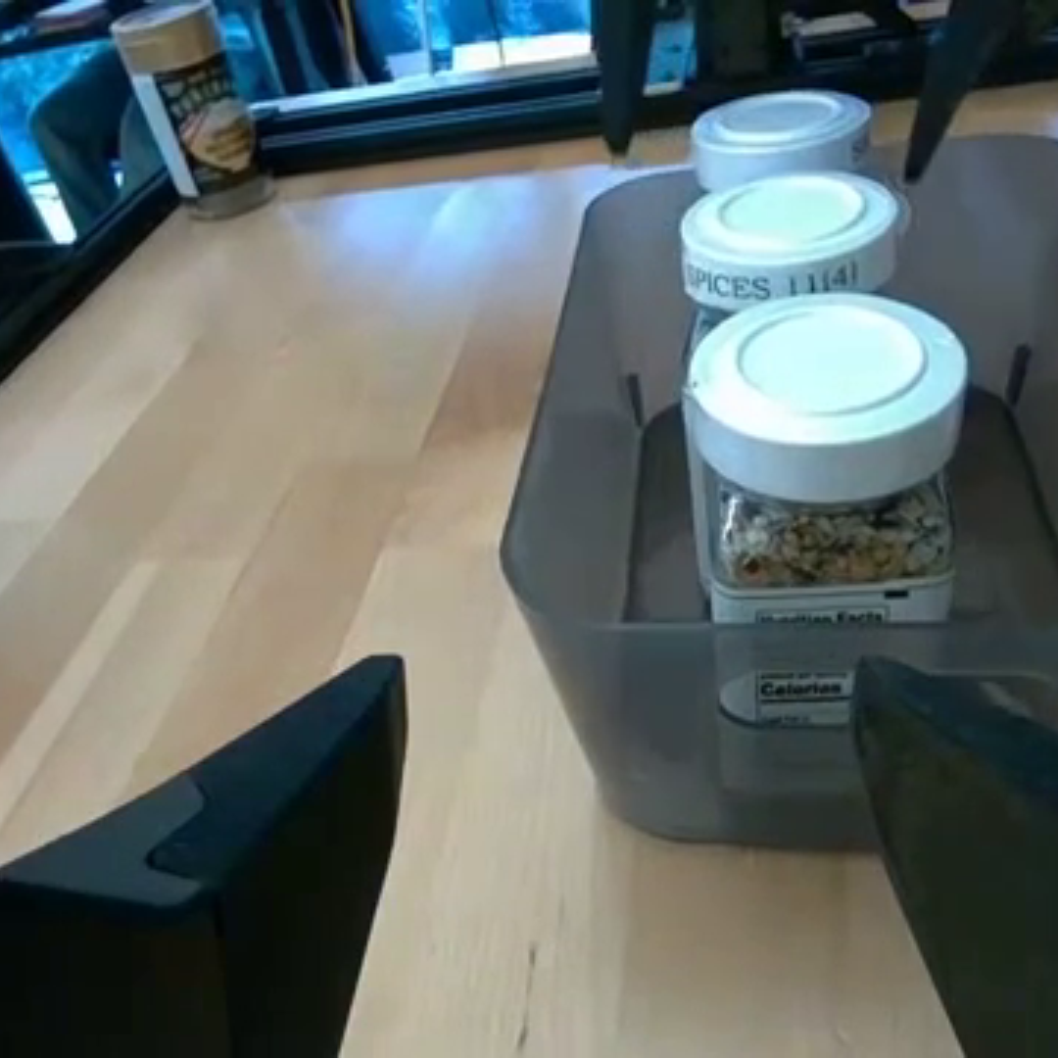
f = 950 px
Prompt: Can the hand, opened 10 centimeters, get around the white lid at x=824, y=380?
Response: Yes

Prompt: Order the white-lidded jar at x=774, y=133 and the white lid at x=824, y=380 by distance to the camera: which is closest?
Response: white lid

